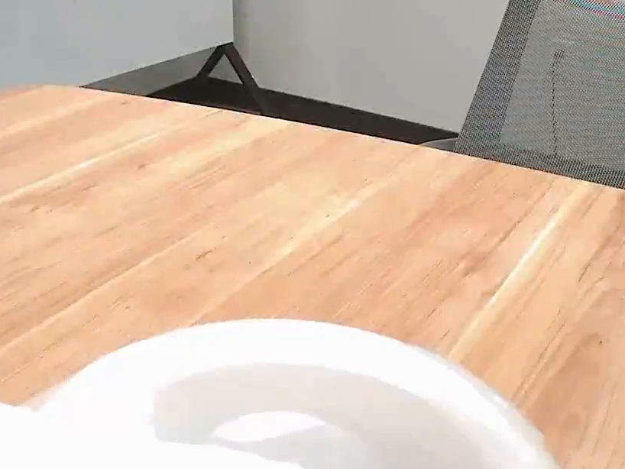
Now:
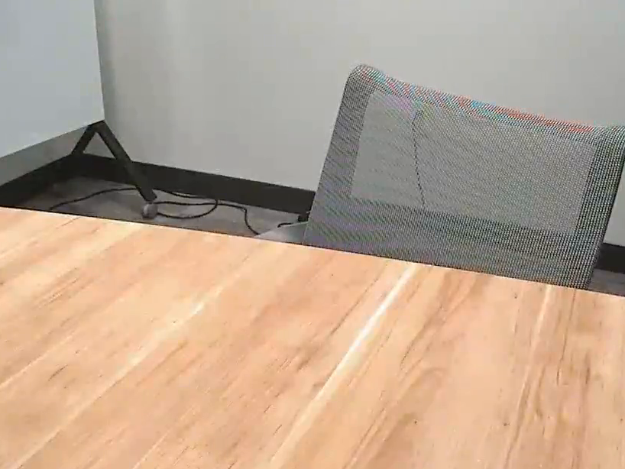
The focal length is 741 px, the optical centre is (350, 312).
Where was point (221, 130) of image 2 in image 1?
[350, 59]
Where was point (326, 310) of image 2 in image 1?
[492, 219]
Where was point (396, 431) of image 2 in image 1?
[579, 350]
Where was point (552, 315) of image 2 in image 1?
out of view
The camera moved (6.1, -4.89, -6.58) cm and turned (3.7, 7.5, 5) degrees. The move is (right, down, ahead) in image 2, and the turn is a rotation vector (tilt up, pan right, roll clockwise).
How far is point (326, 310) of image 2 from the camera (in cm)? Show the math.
Same point in image 1: (492, 219)
Lens distortion: small
Without the rotation = (492, 219) rotated by (-3.7, -7.5, -5) degrees = (387, 261)
Shift in x = 387 - 326 = 61 px
Pixels from centre = 387 - 350 = 37 px
Depth = (focal length * move right - pixels from centre * move ahead) / shift = (741 * 6.1 - 37 * (-6.58)) / 61 = (4520.1 - (-243.46)) / 61 = 4763.56 / 61 = 78.1 cm
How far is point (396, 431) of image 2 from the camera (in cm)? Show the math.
Same point in image 1: (579, 350)
Lens distortion: small
Without the rotation = (579, 350) rotated by (-3.7, -7.5, -5) degrees = (482, 381)
Shift in x = 482 - 396 = 86 px
Pixels from centre = 482 - 350 = 132 px
Depth = (focal length * move right - pixels from centre * move ahead) / shift = (741 * 6.1 - 132 * (-6.58)) / 86 = (4520.1 - (-868.56)) / 86 = 5388.66 / 86 = 62.7 cm
